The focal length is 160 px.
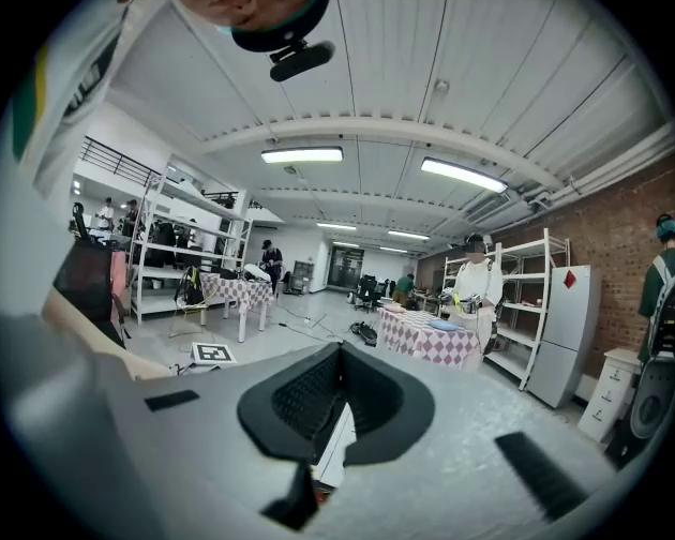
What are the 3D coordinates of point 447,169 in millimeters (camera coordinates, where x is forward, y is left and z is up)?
(1545, -1342, 1219)

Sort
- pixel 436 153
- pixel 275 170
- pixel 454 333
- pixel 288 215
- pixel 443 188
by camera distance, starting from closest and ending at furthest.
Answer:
pixel 454 333, pixel 436 153, pixel 443 188, pixel 275 170, pixel 288 215

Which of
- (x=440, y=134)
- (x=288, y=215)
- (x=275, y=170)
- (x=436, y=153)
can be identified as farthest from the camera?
(x=288, y=215)

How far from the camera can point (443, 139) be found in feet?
4.287

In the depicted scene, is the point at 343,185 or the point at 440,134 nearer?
the point at 440,134

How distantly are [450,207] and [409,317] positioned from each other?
3118 mm

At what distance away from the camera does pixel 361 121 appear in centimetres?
146.3

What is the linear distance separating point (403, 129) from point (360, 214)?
10.876ft

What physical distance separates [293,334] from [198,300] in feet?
4.870

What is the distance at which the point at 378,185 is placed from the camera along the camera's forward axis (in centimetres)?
299.2

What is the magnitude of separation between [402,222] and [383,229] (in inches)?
29.61

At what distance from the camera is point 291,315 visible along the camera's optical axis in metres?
3.439

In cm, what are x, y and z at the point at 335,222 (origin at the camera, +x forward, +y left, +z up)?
(540.2, 5.7, 163.9)

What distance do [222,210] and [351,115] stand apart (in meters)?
2.778

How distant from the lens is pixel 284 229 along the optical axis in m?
5.951

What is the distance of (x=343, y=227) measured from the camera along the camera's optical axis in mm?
5320

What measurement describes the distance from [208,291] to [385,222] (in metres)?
4.876

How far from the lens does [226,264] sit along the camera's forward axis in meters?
3.061

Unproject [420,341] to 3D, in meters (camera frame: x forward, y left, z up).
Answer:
(0.987, -0.566, -0.492)

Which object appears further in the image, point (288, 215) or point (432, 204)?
point (288, 215)

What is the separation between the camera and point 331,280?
248.94 inches

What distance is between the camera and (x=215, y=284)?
178.9 centimetres

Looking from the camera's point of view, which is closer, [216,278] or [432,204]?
[216,278]
